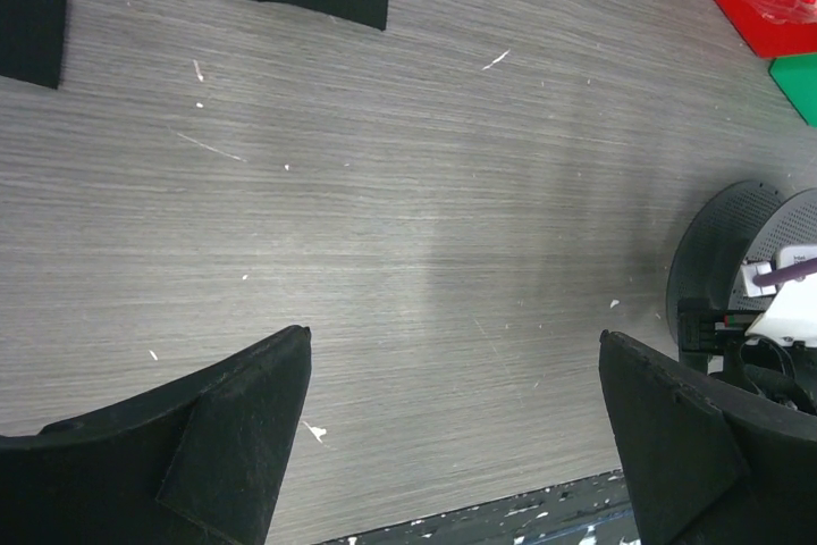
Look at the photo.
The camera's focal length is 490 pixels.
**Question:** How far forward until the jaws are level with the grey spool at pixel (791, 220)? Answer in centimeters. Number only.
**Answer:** 23.5

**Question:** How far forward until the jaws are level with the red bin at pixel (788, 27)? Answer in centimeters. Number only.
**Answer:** 32.4

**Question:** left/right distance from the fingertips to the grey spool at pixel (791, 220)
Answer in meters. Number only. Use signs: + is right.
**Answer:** +0.298

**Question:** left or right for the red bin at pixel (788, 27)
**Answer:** right

